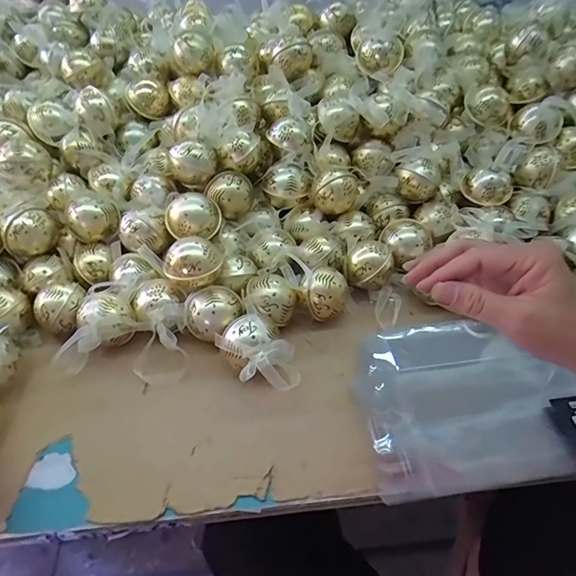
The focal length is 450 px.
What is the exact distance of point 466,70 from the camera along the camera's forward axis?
60.0 centimetres

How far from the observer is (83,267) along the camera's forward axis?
50.6 centimetres

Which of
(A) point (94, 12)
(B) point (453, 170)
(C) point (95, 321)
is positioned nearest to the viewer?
(C) point (95, 321)

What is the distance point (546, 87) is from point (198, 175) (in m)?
0.484

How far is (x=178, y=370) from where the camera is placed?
44.4 centimetres

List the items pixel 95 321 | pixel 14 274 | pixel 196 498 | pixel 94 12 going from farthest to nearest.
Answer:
pixel 94 12 > pixel 14 274 > pixel 95 321 > pixel 196 498

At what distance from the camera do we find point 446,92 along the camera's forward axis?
583mm

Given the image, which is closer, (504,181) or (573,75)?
(504,181)

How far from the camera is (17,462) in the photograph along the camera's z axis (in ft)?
1.306

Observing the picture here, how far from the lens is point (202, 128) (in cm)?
53.3

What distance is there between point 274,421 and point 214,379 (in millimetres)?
76

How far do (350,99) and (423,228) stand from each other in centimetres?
18.0

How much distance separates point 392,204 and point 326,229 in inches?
3.36

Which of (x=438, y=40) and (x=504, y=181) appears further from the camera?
(x=438, y=40)

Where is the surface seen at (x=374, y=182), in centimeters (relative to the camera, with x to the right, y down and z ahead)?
(10.8, -13.1, 55.9)

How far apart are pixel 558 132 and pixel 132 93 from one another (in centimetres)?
55.0

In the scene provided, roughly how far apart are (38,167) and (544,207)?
0.600 meters

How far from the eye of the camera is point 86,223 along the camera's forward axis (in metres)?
0.514

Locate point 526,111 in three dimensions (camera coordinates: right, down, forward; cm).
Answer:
(30.3, -22.4, 57.0)

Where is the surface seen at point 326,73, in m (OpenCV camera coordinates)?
(0.054, -0.299, 0.625)

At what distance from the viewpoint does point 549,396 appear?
39.8cm

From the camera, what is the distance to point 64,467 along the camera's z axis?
0.393m

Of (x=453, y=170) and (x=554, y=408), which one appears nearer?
(x=554, y=408)
